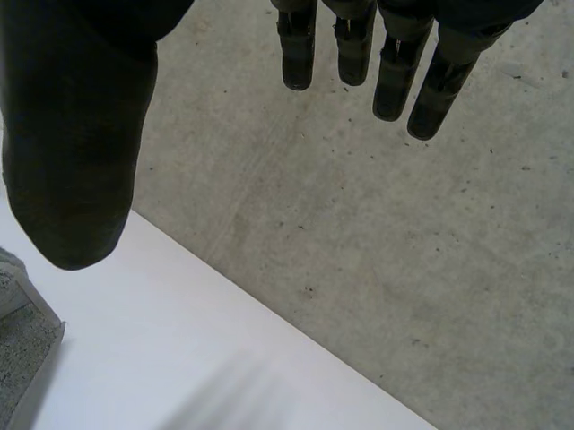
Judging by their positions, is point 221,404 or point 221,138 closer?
point 221,404

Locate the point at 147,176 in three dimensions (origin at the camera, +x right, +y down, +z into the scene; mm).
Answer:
(-294, -78, 760)

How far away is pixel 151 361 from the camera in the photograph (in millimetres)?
419

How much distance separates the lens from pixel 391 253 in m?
0.62

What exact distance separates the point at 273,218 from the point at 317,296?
0.550 ft

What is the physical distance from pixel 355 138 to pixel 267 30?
0.899ft

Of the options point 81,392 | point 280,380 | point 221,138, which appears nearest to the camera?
point 81,392

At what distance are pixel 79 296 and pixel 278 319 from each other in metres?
0.34

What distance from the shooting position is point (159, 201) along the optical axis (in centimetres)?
75.3

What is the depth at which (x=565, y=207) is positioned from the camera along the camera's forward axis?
0.54m

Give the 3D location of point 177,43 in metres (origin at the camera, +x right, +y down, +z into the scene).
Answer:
(-0.223, -0.353, 0.733)

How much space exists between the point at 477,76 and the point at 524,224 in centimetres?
25.1

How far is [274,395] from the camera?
0.48 m

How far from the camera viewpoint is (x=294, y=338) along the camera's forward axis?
0.63m

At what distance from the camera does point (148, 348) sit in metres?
0.43

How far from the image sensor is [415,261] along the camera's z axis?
0.61 meters

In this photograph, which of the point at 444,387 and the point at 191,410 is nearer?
the point at 191,410

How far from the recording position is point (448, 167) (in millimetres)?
591

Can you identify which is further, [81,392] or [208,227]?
[208,227]

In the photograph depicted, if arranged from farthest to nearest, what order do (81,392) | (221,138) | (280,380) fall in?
(221,138) > (280,380) > (81,392)

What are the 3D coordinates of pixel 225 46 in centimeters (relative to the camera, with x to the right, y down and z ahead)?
(-11.6, -33.2, 70.2)

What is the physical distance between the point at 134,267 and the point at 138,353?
0.19m

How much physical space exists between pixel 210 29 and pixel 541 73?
59.5 centimetres
